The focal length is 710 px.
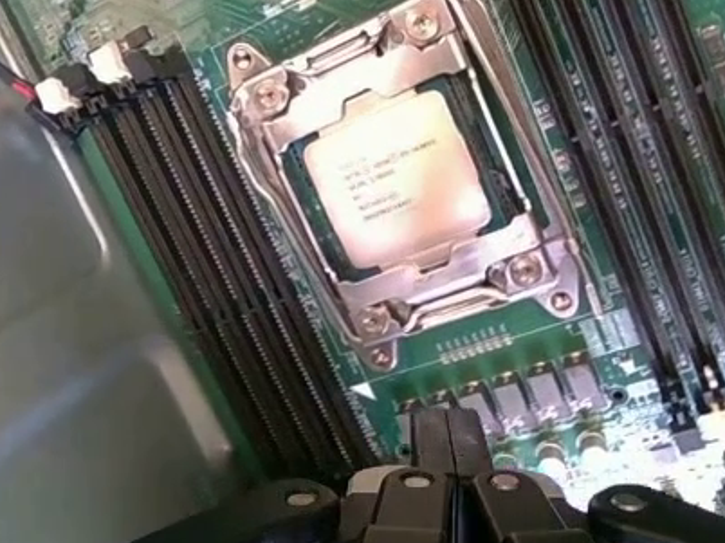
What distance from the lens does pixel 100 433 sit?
203 millimetres

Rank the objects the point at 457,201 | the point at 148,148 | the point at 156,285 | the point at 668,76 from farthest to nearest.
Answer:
the point at 156,285 > the point at 148,148 > the point at 457,201 > the point at 668,76

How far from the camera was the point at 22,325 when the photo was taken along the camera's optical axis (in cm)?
18.8

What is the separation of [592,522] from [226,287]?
14.5 centimetres

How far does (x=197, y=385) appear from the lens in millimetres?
241

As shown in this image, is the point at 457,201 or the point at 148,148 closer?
the point at 457,201

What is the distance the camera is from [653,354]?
0.616 feet

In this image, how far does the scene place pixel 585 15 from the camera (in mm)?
167

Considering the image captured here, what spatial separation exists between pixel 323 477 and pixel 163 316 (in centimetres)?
7.4

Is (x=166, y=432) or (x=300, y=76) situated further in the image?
(x=166, y=432)

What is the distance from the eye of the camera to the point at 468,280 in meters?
0.195

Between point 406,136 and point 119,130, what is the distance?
0.088 meters

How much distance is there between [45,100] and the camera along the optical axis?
0.653ft

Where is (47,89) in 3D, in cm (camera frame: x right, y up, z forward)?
(-8.8, 5.1, 19.8)

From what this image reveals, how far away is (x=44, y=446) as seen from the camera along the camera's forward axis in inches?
7.26

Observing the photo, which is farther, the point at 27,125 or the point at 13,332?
the point at 27,125

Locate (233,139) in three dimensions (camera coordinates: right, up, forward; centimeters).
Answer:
(-3.7, 3.8, 20.7)

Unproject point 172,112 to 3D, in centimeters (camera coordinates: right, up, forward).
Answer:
(-5.5, 4.6, 20.6)

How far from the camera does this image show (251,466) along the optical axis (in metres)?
0.245

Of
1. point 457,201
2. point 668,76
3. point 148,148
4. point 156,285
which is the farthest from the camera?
point 156,285

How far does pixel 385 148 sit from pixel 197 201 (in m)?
0.062

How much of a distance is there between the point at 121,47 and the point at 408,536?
0.554 feet

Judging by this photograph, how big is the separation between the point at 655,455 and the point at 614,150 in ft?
0.296
